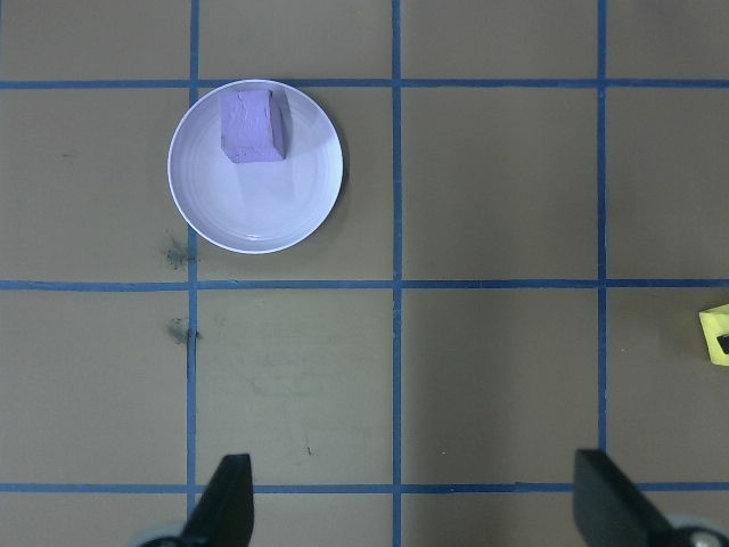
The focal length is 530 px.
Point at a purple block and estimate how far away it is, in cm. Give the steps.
Position in the image: (252, 131)
Endpoints: (249, 90), (253, 161)
Size in the image = √((253 − 249)² + (161 − 90)²) = 71 px
Actual size ≈ 7.4 cm
Distance from the camera = focal length × actual size / size in the image = 530 × 7.4 / 71 = 55.2 cm
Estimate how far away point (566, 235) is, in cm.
62.2
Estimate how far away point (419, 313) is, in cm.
62.0
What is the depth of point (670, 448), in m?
0.615
